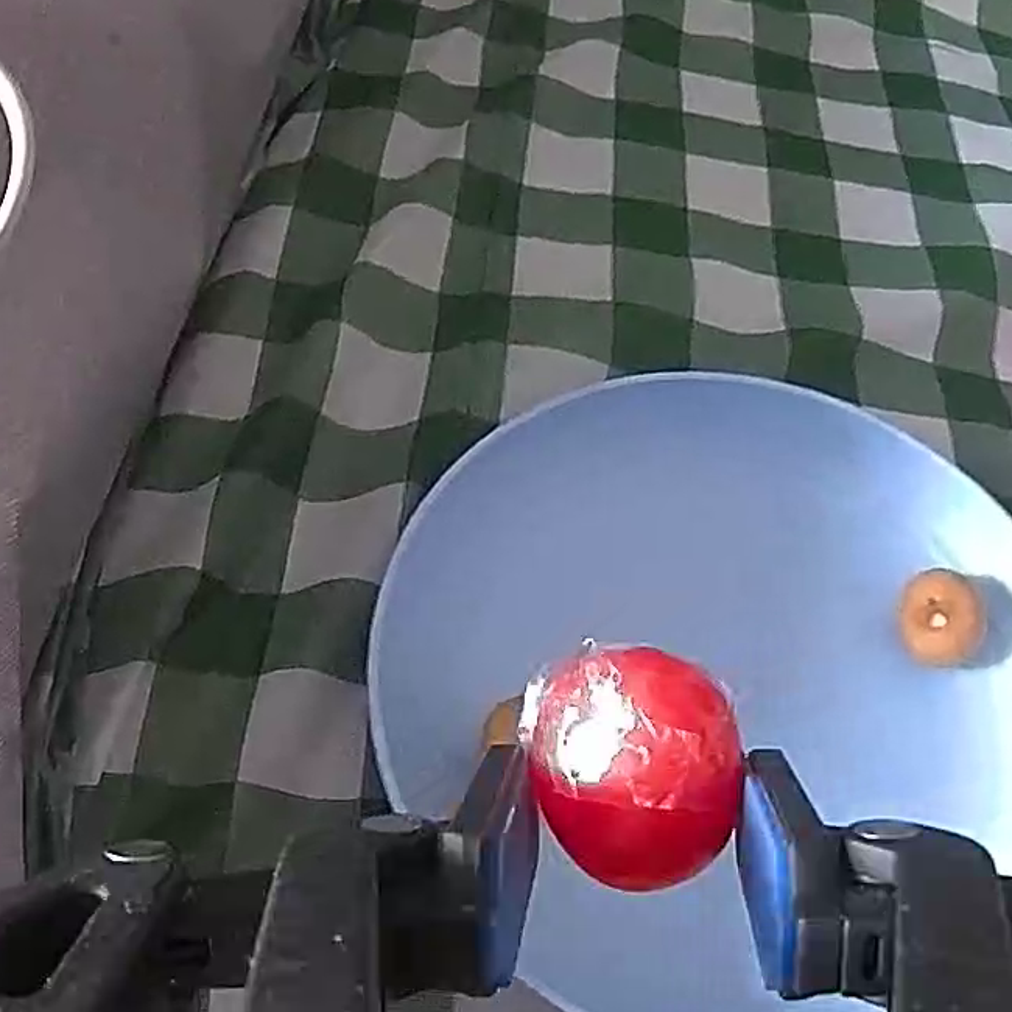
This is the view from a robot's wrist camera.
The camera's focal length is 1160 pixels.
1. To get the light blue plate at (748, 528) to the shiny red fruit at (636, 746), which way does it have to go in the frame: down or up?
down
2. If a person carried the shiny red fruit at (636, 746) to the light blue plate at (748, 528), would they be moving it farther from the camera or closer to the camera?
farther
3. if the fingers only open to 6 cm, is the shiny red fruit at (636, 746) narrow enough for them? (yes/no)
yes
